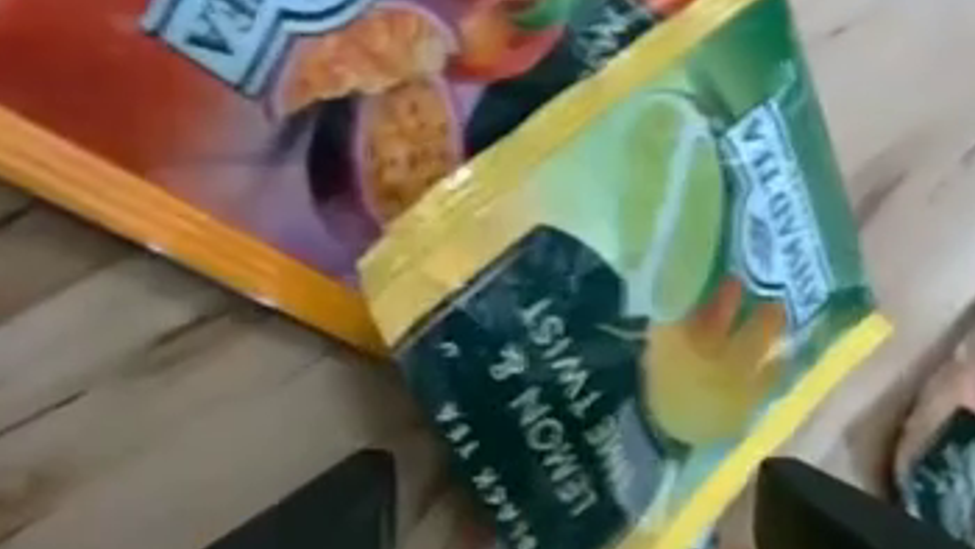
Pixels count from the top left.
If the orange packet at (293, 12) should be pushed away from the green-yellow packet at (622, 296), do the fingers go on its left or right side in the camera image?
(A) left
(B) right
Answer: B
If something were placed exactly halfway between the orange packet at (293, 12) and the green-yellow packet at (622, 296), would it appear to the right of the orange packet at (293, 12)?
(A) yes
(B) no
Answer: A
